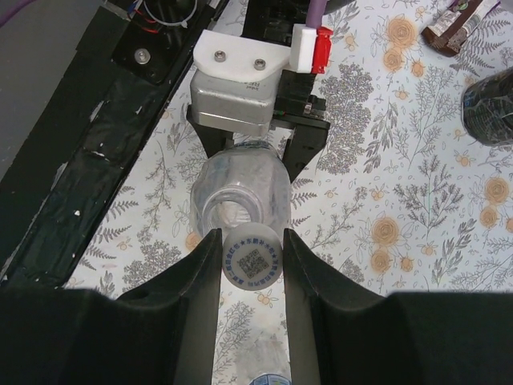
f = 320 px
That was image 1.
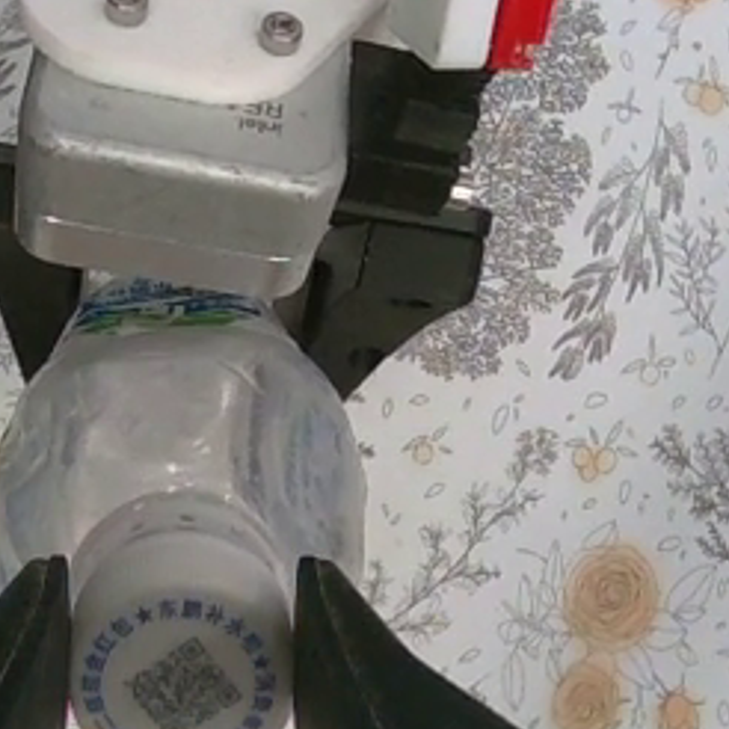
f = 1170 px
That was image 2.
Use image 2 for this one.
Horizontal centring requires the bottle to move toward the right.
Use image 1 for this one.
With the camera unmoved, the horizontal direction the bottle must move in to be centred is left.
